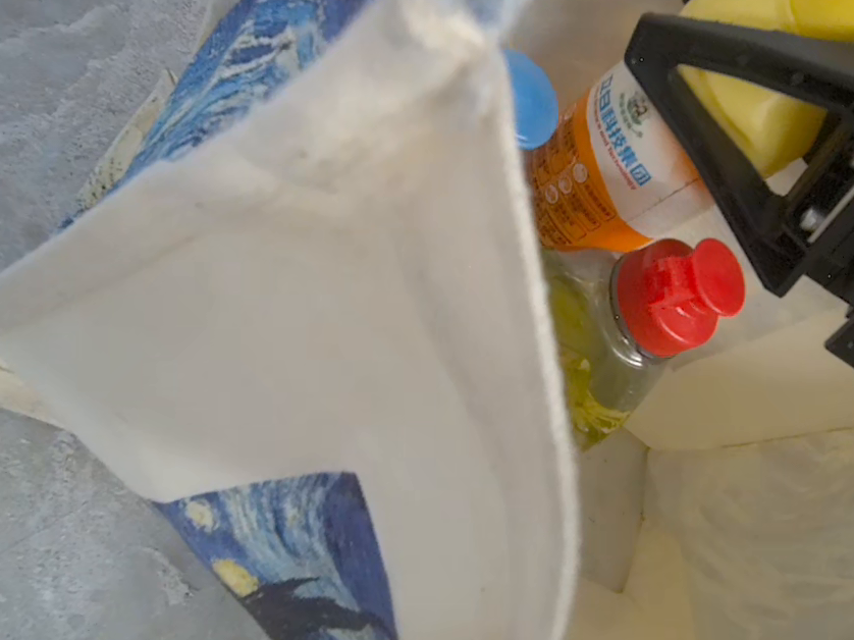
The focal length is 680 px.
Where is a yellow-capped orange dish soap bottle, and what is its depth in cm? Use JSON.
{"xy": [619, 191], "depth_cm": 21.8}
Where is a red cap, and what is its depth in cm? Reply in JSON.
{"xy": [680, 283], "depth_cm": 18.5}
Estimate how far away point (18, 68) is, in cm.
28.6
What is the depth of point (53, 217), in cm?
28.0
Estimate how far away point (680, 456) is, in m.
0.412
